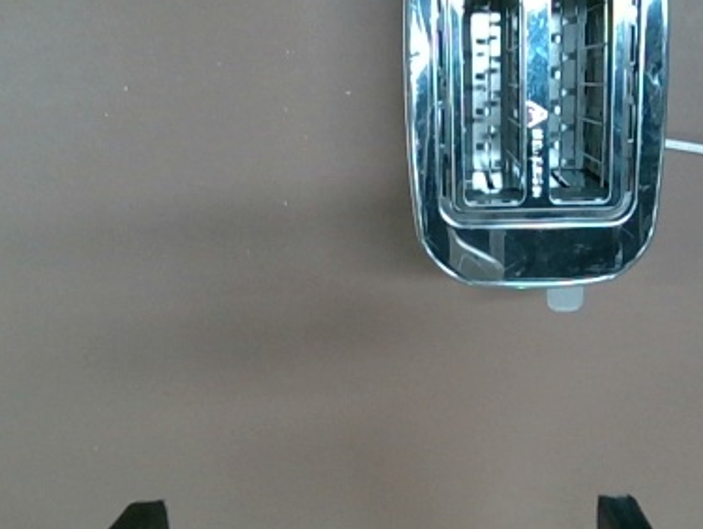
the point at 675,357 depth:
61.9 centimeters.
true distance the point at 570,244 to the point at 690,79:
23.6 centimeters.
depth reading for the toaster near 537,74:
41.9 centimeters.
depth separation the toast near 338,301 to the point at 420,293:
Toast not found.
